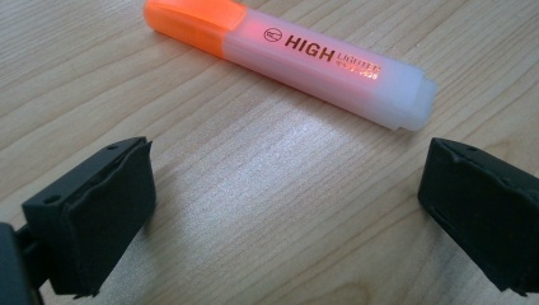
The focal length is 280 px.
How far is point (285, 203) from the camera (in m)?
0.095
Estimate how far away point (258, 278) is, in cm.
8.6
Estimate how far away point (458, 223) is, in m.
0.073
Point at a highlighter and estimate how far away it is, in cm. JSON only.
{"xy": [369, 84], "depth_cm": 9.7}
